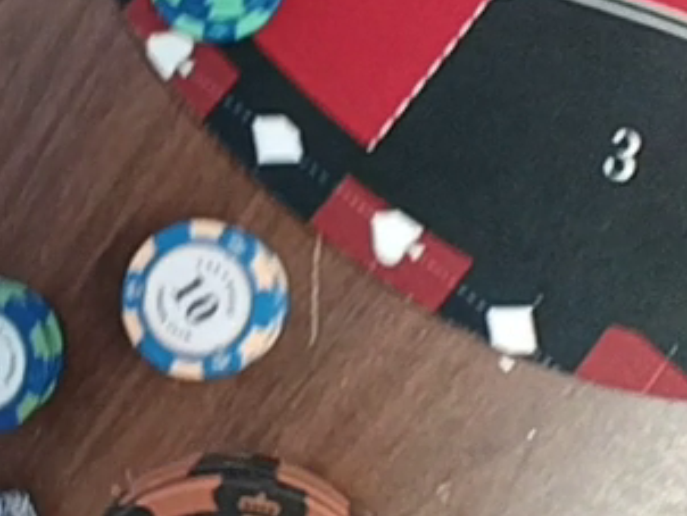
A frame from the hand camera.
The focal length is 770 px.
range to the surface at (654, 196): 211 millimetres
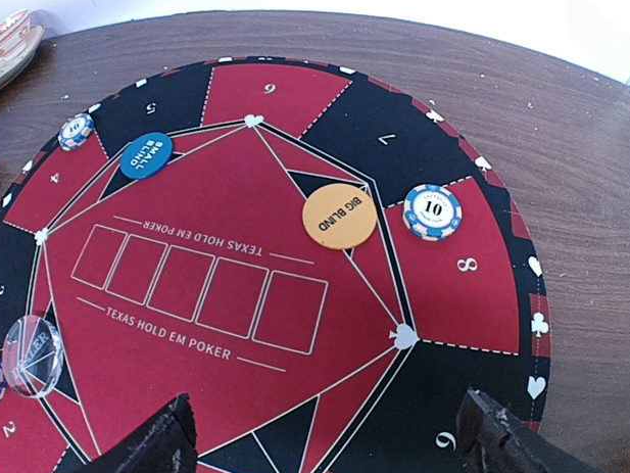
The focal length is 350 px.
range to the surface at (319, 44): 332 millimetres
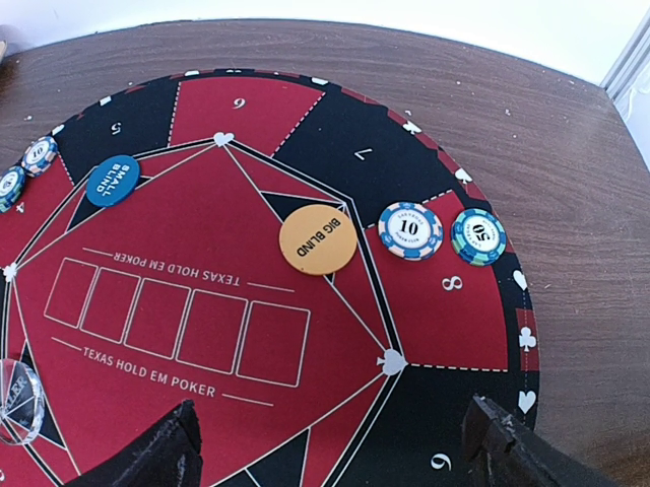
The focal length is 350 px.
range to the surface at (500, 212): 242 millimetres
